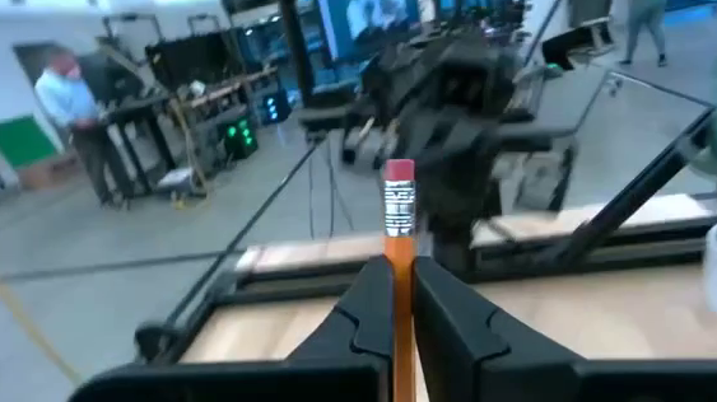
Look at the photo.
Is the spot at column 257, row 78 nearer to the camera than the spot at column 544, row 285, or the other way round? spot at column 544, row 285
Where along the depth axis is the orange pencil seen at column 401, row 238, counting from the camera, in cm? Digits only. 11
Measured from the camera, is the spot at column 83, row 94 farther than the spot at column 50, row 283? Yes.
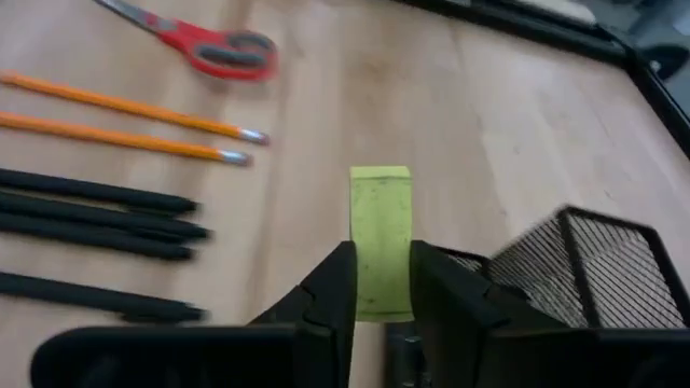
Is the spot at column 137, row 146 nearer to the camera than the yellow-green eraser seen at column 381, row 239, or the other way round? yellow-green eraser seen at column 381, row 239
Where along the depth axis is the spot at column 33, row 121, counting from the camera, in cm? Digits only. 21
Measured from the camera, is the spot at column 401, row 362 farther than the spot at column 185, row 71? No.
